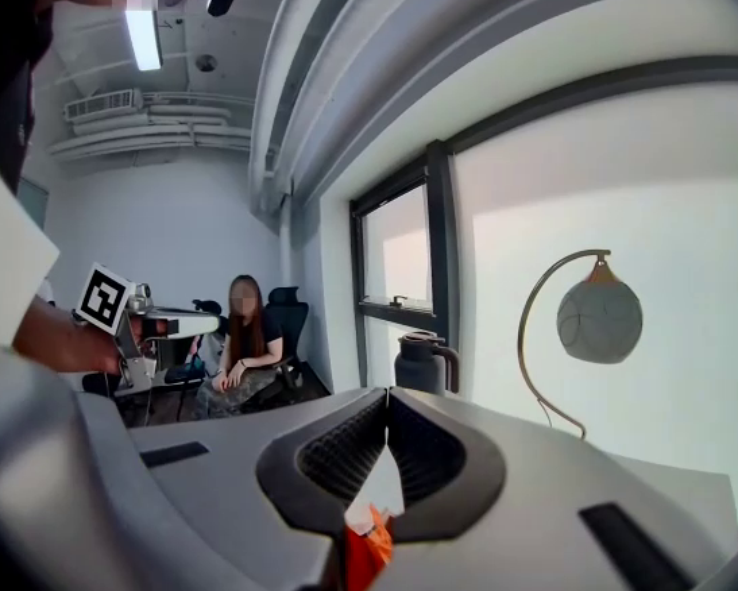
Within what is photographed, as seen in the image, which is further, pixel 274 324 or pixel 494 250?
pixel 274 324

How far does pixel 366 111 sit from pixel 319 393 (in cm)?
231.2

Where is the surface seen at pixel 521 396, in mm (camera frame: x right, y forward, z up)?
(642, 680, -439)

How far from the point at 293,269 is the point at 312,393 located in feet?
4.29

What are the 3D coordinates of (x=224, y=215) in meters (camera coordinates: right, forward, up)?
(-1.682, 2.026, 0.908)

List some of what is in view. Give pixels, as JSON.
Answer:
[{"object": "orange tissue", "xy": [364, 548]}]

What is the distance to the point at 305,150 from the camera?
130.1 cm

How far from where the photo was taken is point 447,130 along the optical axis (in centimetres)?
72.1

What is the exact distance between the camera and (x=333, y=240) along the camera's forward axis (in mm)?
1605

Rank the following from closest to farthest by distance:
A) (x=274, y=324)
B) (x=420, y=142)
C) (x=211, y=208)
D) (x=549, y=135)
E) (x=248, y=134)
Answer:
(x=549, y=135), (x=420, y=142), (x=274, y=324), (x=248, y=134), (x=211, y=208)

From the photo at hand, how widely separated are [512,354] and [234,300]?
5.054 ft

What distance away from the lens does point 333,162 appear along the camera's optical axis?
4.253ft

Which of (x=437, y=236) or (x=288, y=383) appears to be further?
(x=288, y=383)

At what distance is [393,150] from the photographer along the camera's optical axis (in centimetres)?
91.0

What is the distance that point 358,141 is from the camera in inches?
38.54

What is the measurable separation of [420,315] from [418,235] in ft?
1.48

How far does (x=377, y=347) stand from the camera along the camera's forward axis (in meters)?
1.69

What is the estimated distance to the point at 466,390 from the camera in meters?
0.94
